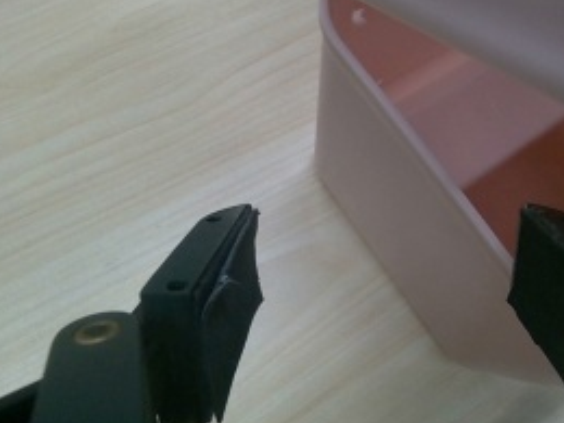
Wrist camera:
distance from camera to the surface at [11, 421] (cm) = 6.7
distance from the surface at [398, 311] to the surface at [339, 231] (cm) = 5.1
depth at the surface at [398, 311] (cm) = 23.5
